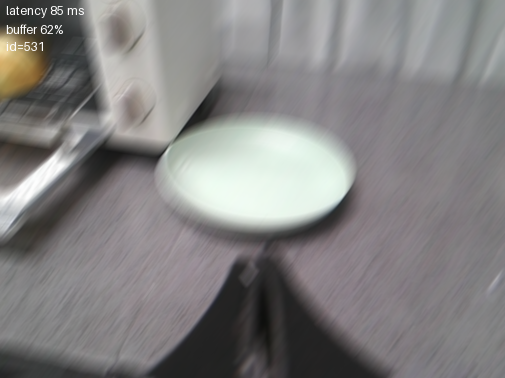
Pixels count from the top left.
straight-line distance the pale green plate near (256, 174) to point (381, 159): 159 millimetres
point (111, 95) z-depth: 392 millimetres
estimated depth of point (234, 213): 372 millimetres
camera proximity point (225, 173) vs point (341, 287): Point (341, 287)
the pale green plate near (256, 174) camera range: 430 millimetres
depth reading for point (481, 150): 499 millimetres
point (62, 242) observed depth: 340 millimetres
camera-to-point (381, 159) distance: 472 millimetres
